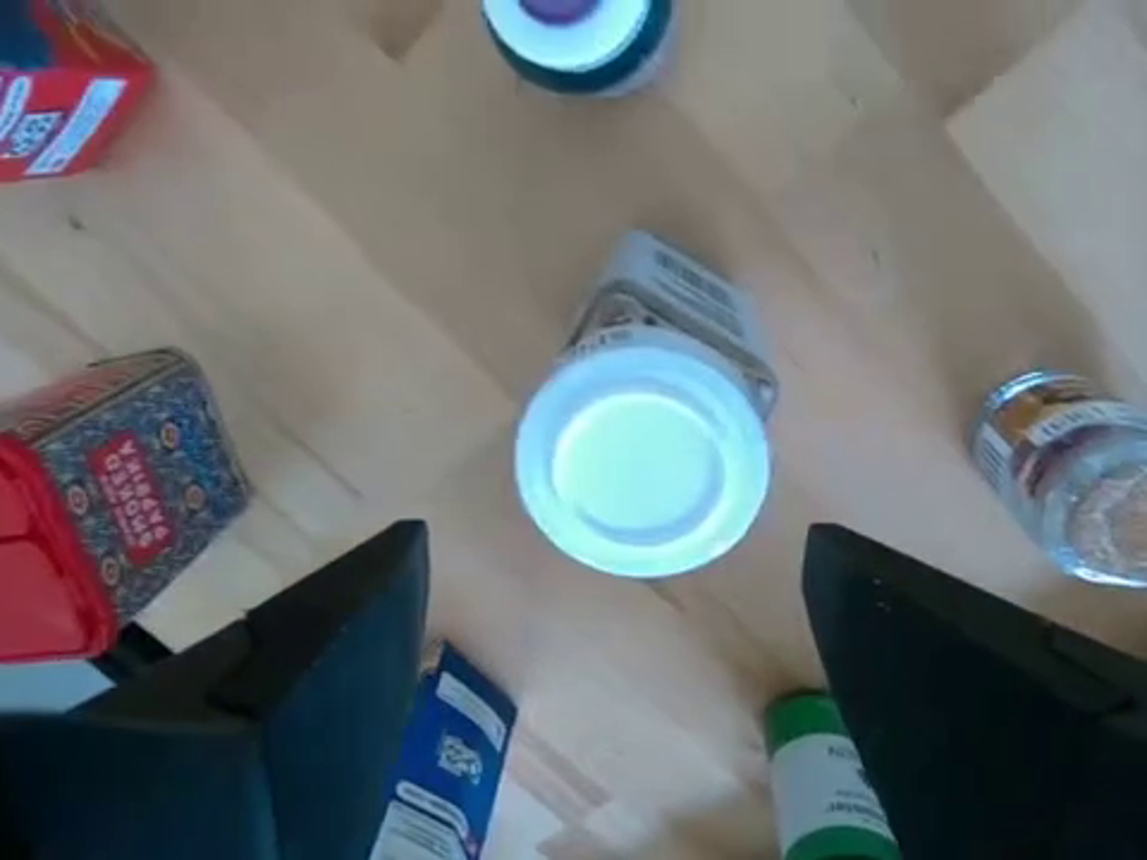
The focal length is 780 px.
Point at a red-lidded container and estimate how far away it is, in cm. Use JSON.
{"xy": [72, 493], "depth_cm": 20.3}
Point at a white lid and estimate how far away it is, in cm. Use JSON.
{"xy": [641, 433], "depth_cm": 13.3}
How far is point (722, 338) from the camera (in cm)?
15.6
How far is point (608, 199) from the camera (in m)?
0.224
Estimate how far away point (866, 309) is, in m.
0.224
